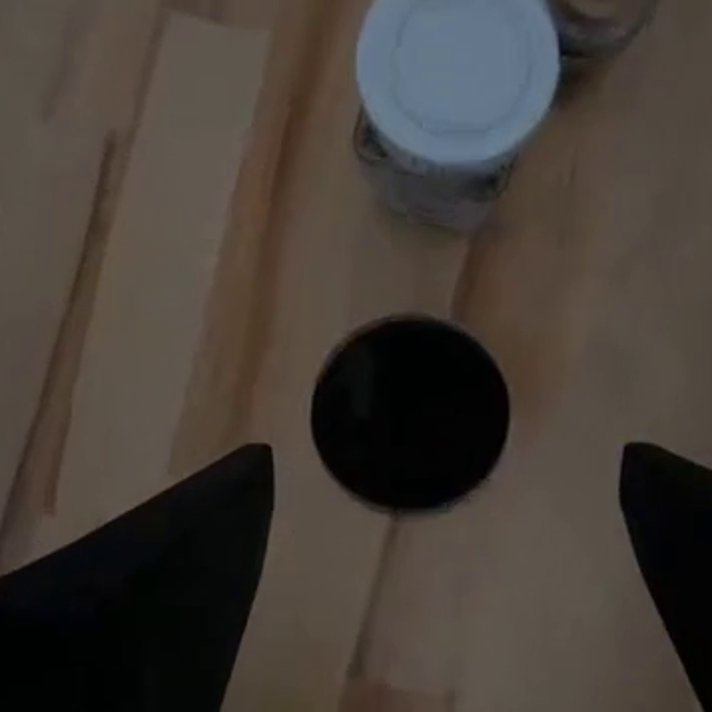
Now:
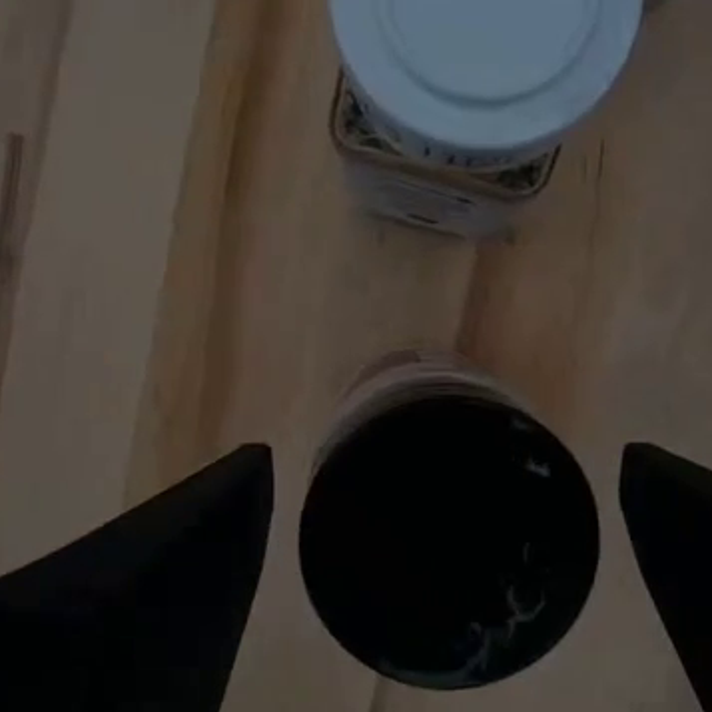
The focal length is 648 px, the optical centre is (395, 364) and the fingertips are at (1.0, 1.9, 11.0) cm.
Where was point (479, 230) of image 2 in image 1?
[466, 226]
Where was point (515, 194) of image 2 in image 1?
[484, 198]
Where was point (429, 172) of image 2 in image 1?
[422, 178]
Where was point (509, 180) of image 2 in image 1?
[480, 187]
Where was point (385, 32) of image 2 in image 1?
[389, 83]
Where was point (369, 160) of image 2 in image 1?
[381, 166]
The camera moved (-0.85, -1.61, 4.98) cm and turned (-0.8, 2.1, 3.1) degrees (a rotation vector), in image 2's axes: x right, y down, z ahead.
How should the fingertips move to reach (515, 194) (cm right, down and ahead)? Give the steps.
In image 1: (484, 198)
Lens distortion: small
Without the rotation = (484, 198) rotated by (0.8, -2.1, -3.1) degrees = (451, 185)
Parallax in x = 451 - 515 = -64 px
Pixels from centre = 451 - 395 = 56 px
Depth = (focal length * move right - pixels from centre * move ahead) / parallax = (648 * (-0.85) - 56 * 4.98) / (-64) = (-550.8 - 278.88) / (-64) = -829.68 / (-64) = 13.0 cm
Right of the camera = (x - centre x) * depth / focal length = (515 - 395) * 13.0 / 648 = 2.4 cm
Down from the camera = (y - centre y) * depth / focal length = (194 - 364) * 13.0 / 648 = -3.4 cm
Offset = (right, down, depth) - fingertips = (2.4, -3.4, 13.0) - (1.0, 1.9, 11.0) = (1.4, -5.3, 2.0) cm
Is that point where the fingertips would close? no
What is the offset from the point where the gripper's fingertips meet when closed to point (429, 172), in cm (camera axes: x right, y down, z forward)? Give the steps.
In image 1: (422, 178)
Lens distortion: small
Without the rotation = (422, 178) rotated by (0.8, -2.1, -3.1) degrees = (388, 168)
Parallax in x = 388 - 429 = -41 px
Pixels from centre = 388 - 395 = -7 px
Depth = (focal length * move right - pixels from centre * move ahead) / parallax = (648 * (-0.85) - (-7) * 4.98) / (-41) = (-550.8 - (-34.86)) / (-41) = -515.94 / (-41) = 12.6 cm
Right of the camera = (x - centre x) * depth / focal length = (429 - 395) * 12.6 / 648 = 0.7 cm
Down from the camera = (y - centre y) * depth / focal length = (172 - 364) * 12.6 / 648 = -3.7 cm
Offset = (right, down, depth) - fingertips = (0.7, -3.7, 12.6) - (1.0, 1.9, 11.0) = (-0.3, -5.6, 1.6) cm
Is that point where the fingertips would close? no
